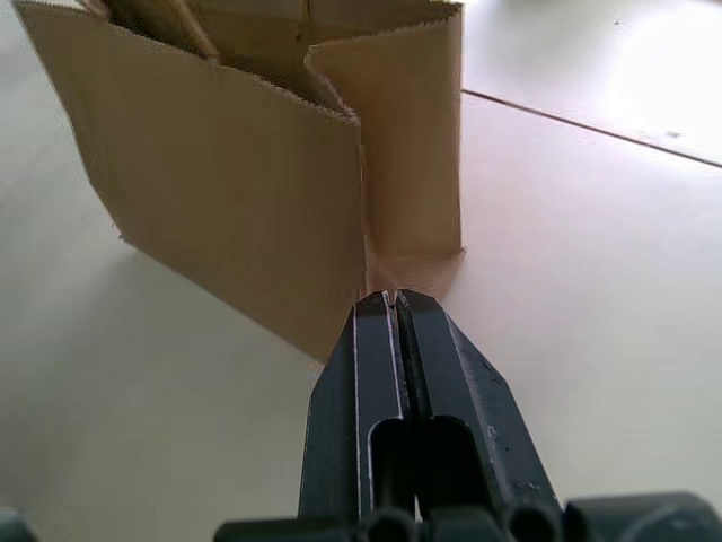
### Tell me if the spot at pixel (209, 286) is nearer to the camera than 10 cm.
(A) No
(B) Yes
(A)

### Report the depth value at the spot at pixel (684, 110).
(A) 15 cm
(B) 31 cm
(B)

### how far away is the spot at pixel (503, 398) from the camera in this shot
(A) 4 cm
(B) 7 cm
(B)

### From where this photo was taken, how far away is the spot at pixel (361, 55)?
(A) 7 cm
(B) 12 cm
(B)

